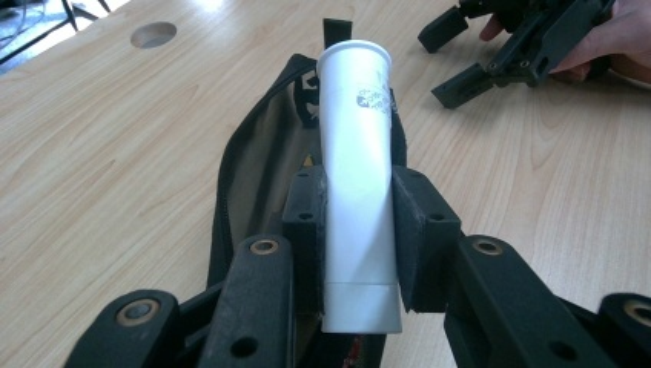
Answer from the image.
Prompt: gripper aperture needed for the white tube? Answer in inches.
Response: 0.7 inches.

Prompt: Estimate the distance from the camera to the white tube. Answer in inches.
Response: 4.6 inches.

